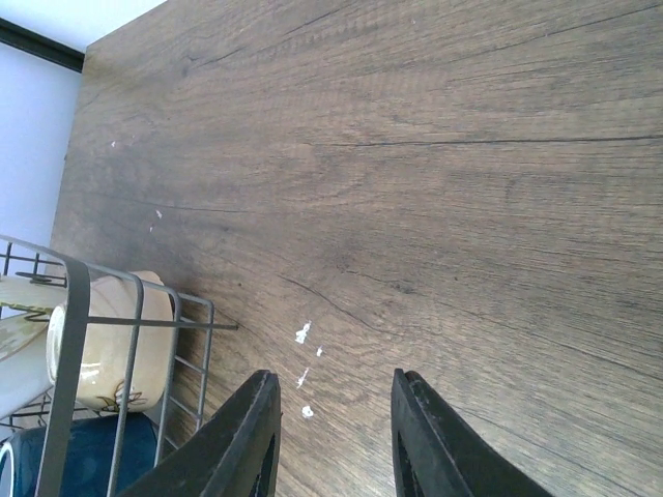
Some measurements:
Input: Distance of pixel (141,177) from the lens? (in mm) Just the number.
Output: 442
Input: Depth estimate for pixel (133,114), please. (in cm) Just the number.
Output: 48.0
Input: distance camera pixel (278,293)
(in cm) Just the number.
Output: 26.6
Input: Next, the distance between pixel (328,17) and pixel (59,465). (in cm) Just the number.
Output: 30.2
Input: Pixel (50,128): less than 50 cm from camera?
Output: no
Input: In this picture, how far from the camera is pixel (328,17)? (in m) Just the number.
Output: 0.265
